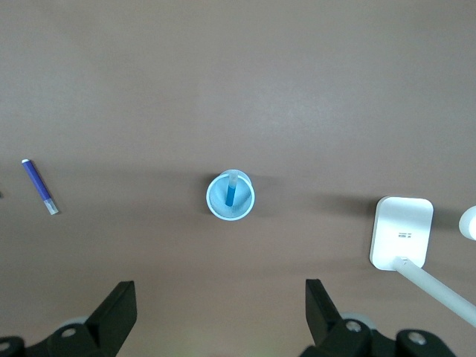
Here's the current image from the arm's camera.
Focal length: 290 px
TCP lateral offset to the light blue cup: 1.2 in to the left
